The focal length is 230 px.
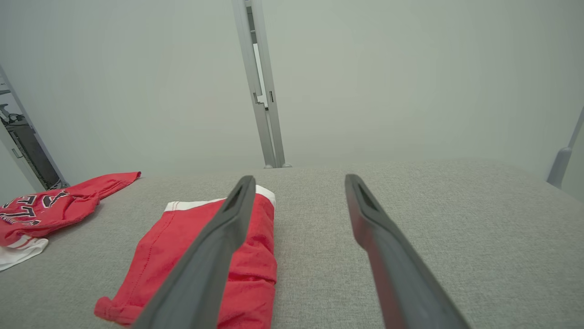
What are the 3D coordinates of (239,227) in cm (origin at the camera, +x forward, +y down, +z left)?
(8.5, 2.4, 1.9)

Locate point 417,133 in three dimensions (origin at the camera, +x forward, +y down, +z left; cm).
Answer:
(72.5, -9.4, -40.9)

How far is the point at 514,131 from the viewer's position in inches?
26.89

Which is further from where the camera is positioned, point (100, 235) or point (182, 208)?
point (100, 235)

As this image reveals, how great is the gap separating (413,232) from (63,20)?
1.14 m

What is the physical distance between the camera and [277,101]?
0.74 meters

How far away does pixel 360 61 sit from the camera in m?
0.66

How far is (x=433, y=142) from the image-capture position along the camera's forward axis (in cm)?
73.1

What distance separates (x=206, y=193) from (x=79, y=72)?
775 mm

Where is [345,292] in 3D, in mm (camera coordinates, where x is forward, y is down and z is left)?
(223, 129, -54)

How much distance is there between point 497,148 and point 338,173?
63.8cm

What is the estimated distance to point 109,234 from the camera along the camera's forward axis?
352 mm

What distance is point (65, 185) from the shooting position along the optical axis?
1.00 m

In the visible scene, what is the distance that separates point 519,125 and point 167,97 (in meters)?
1.15

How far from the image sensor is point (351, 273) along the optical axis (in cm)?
23.9

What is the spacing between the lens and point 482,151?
28.41 inches

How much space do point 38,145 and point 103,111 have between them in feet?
1.40

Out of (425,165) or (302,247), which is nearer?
(302,247)

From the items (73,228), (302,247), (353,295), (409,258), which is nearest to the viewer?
(409,258)

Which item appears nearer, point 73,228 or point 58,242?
point 58,242

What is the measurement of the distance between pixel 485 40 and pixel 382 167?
51.0 centimetres

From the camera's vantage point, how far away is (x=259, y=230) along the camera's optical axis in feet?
0.80

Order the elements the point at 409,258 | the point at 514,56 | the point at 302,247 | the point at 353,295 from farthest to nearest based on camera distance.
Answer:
the point at 514,56 → the point at 302,247 → the point at 353,295 → the point at 409,258
